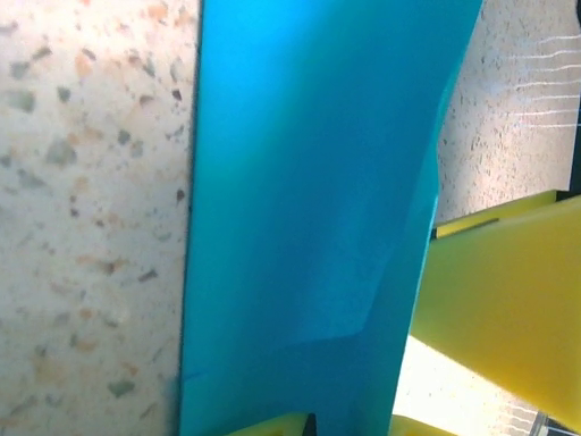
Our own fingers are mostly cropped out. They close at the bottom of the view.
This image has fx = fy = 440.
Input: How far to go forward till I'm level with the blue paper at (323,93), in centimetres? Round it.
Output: 3 centimetres
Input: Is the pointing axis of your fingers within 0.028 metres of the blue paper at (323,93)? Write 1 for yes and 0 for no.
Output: 0
